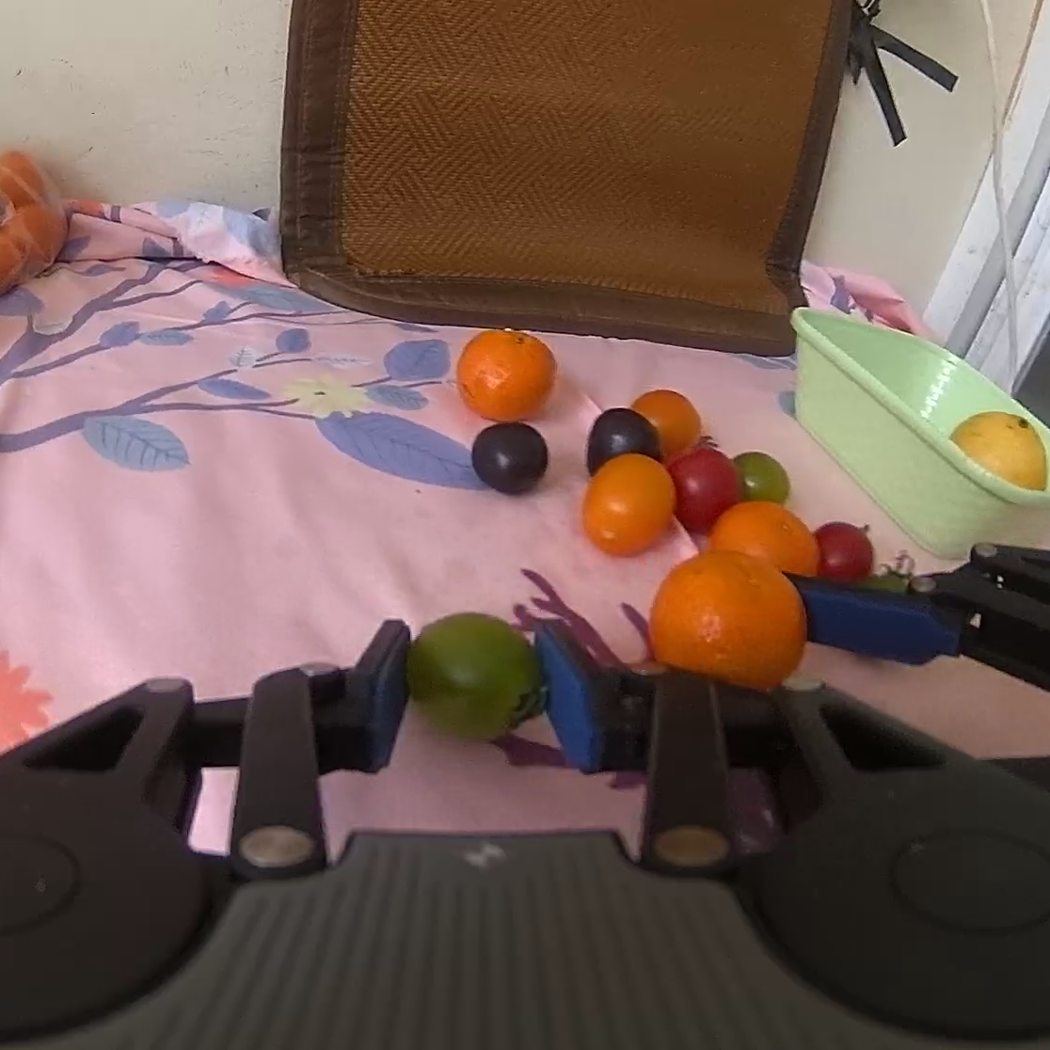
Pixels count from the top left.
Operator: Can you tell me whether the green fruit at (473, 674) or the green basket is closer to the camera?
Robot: the green fruit
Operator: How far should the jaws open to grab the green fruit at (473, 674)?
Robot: 0.026 metres
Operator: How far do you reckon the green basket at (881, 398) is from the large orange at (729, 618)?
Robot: 0.185 metres
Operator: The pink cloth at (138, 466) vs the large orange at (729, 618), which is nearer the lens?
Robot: the large orange
